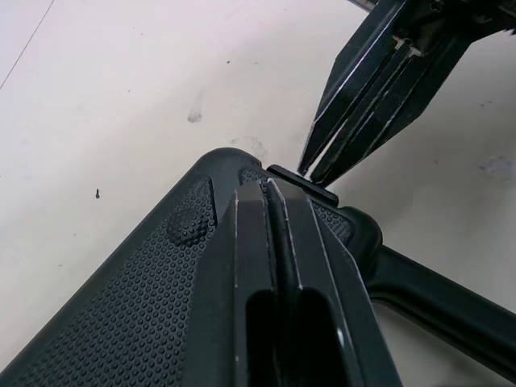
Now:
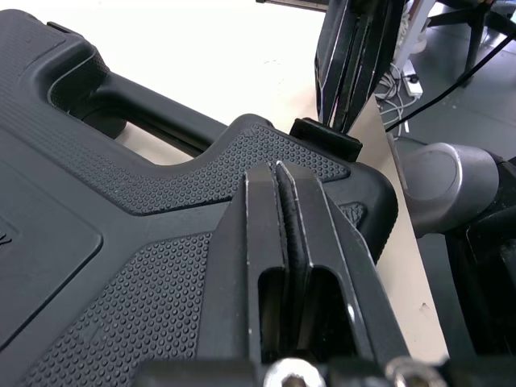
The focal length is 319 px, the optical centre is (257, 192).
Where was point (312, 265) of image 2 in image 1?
on the gripper
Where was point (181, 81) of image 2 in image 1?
hidden
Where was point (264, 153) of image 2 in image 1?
moved
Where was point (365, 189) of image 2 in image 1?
moved
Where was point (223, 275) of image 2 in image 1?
on the gripper
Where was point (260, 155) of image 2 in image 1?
moved
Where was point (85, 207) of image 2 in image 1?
out of view
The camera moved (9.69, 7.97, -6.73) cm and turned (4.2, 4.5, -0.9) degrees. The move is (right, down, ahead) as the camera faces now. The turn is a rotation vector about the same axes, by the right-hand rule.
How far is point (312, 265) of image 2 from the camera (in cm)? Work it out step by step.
Match in image 1: it moves with the camera, so can't triangulate
Estimated depth ≈ 5.8 cm
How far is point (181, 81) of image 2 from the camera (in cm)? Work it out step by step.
Match in image 1: hidden, so can't triangulate
Estimated depth ≈ 25.6 cm
